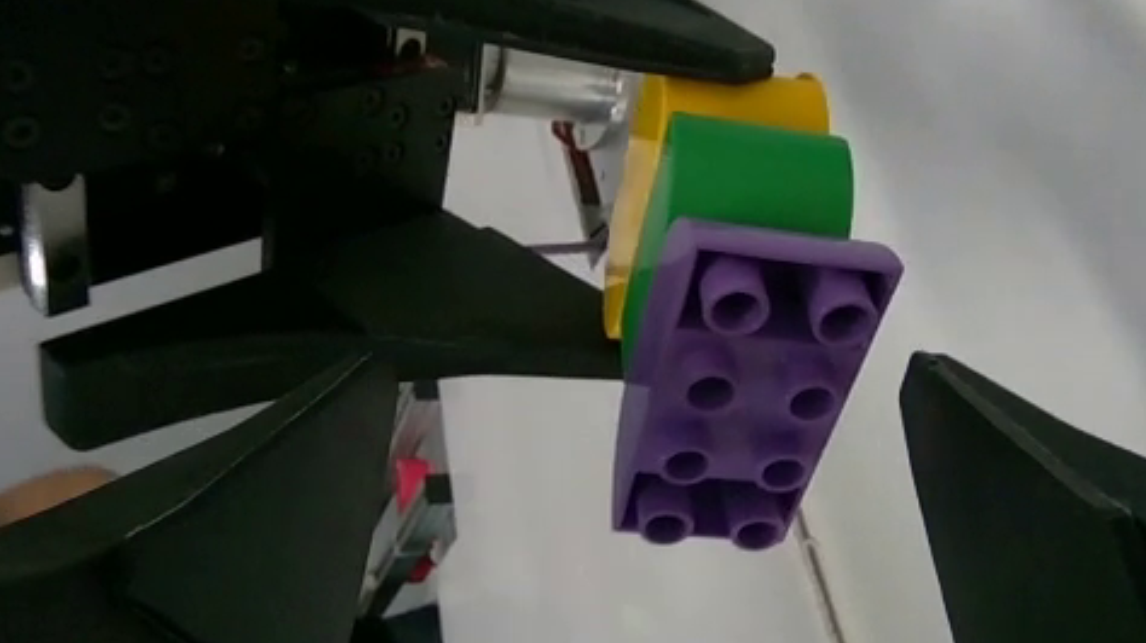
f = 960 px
(1) Is the green brick at (726, 172) located up or down from the purple brick at (757, 329), as seen in the picture?
[A] up
[B] down
Solution: A
(2) To get the purple brick at (757, 329) to the horizontal middle of the wrist-camera image, which way does it need to be moved sideways?
[A] left
[B] right
Solution: A
(3) I need to know whether the purple brick at (757, 329) is too wide for fingers that open to 8 cm. Is it?
[A] Yes
[B] No
Solution: B
